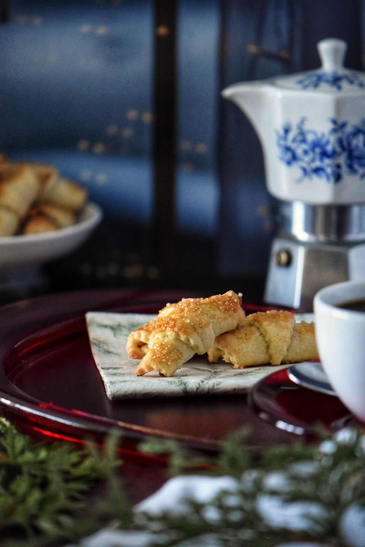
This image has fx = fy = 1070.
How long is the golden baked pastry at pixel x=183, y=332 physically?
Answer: I'd guess 7.2 cm.
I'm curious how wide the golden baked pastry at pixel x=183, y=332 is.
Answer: Something like 3.3 cm.
